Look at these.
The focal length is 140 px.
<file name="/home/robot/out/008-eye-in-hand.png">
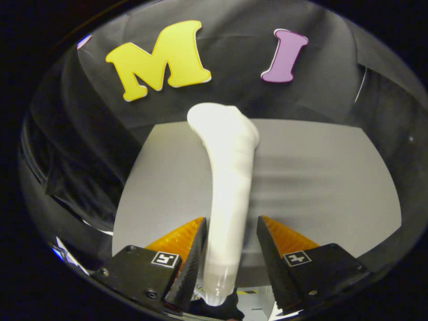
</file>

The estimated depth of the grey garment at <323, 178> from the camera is 146mm.
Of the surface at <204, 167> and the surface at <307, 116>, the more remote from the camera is the surface at <307, 116>.
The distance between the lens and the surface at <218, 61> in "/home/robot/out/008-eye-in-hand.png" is 377mm.
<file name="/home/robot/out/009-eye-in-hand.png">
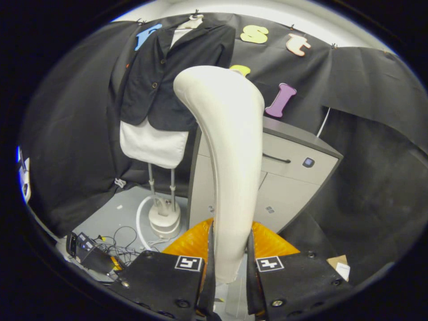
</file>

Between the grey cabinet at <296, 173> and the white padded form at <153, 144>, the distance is 572mm.
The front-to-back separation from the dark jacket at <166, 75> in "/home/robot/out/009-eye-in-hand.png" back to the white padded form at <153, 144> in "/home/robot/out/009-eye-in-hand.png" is 122mm.
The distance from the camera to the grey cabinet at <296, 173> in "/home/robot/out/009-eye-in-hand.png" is 463mm.
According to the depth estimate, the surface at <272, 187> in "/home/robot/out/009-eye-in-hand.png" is 510mm from the camera.
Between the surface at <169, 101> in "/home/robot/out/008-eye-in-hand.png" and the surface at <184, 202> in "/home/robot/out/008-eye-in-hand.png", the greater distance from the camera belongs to the surface at <169, 101> in "/home/robot/out/008-eye-in-hand.png".
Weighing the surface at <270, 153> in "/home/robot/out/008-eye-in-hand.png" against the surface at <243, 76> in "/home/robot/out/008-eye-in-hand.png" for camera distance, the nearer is the surface at <270, 153> in "/home/robot/out/008-eye-in-hand.png".
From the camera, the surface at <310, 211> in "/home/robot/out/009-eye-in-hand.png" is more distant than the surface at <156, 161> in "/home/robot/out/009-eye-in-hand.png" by 255mm.
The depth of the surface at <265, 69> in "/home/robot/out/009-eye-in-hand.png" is 736mm.
